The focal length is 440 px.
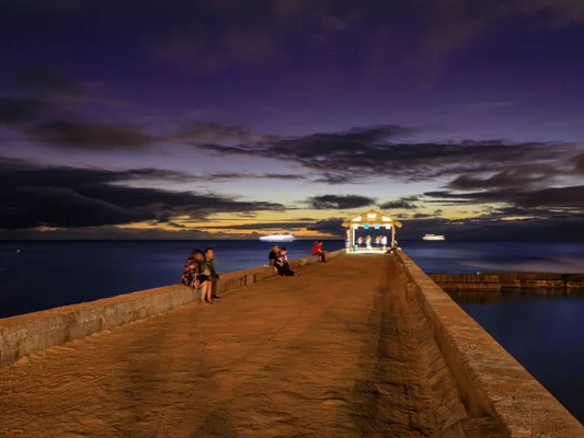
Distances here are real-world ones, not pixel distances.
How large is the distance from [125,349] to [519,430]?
5.16m

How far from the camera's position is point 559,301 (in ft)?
113

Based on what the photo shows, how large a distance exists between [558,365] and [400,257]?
359 inches

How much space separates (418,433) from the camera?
3.70 m

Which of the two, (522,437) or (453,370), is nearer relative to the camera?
(522,437)

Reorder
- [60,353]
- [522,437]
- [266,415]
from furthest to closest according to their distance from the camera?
1. [60,353]
2. [266,415]
3. [522,437]

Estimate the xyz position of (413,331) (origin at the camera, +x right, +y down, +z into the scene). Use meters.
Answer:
(2.18, 2.02, 7.90)

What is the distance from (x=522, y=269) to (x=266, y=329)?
71.6 meters

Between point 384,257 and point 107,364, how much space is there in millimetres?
30412

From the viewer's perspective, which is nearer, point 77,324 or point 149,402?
point 149,402

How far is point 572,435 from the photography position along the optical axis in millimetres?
2627

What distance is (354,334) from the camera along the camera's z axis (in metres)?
7.37

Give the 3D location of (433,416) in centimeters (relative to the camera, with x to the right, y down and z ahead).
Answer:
(130, 182, 404)

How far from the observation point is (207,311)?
31.5 ft

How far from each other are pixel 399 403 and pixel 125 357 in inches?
141

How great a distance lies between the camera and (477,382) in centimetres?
360

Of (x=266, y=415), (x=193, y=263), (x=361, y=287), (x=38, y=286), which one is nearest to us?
(x=266, y=415)

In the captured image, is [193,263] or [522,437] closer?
[522,437]

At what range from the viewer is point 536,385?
343cm

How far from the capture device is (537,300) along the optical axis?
1362 inches

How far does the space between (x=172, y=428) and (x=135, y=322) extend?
503cm

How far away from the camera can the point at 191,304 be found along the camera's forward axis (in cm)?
1043

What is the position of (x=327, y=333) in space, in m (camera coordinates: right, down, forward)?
(0.59, 1.92, 7.37)
